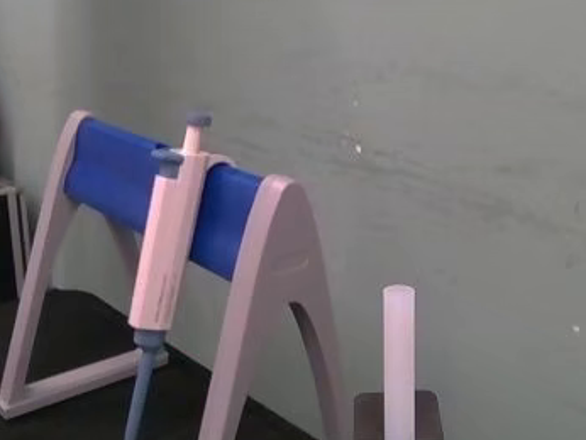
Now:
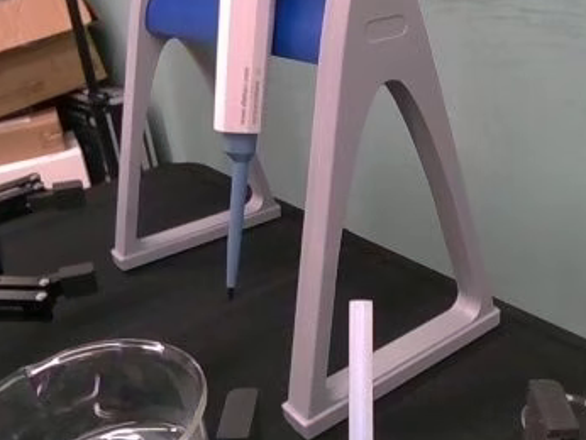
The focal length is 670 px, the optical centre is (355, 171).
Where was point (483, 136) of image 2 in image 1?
[362, 287]
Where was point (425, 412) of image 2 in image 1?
out of view
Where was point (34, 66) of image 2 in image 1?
out of view
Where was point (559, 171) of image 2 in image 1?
[427, 329]
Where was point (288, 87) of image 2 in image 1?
hidden
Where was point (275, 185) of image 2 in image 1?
hidden
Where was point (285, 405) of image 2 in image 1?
out of view
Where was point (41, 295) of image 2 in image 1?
out of view
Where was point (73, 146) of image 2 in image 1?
out of view
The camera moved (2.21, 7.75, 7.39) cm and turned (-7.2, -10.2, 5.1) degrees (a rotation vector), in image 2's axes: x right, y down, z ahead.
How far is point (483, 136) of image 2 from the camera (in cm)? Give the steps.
Match in image 1: (362, 287)
Lens distortion: small
Without the rotation = (362, 287) rotated by (7.2, 10.2, -5.1) degrees = (489, 197)
Parallax in y = 197 - 136 = 61 px
Pixels from centre = 197 - 171 = 26 px
Depth = (focal length × move down - pixels from centre × move ahead) / parallax = (670 × 7.75 - 26 × 7.39) / 61 = (5192.5 - 192.14) / 61 = 5000.36 / 61 = 82.0 cm
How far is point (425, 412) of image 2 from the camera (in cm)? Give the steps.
Match in image 1: out of view, so can't triangulate
Depth ≈ 39.3 cm
